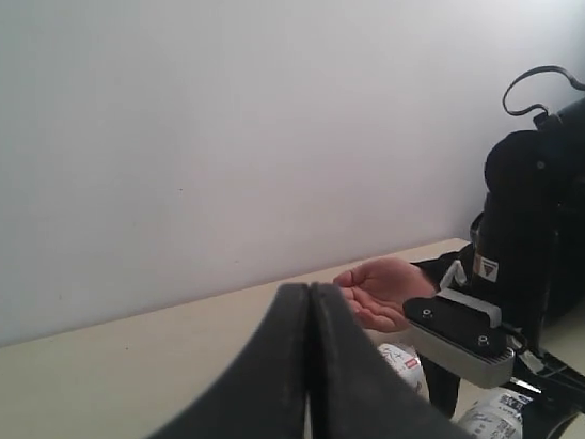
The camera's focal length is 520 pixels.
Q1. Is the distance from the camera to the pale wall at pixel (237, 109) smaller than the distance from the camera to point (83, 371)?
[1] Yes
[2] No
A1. 2

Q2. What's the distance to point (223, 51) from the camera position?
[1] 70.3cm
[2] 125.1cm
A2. 1

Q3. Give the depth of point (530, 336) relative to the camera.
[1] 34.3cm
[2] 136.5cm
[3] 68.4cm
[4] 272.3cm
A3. 1

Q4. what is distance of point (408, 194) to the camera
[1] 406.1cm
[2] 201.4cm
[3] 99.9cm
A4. 3

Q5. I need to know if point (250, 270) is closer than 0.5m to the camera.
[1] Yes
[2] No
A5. 2

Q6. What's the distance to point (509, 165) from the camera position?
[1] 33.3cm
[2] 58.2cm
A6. 1

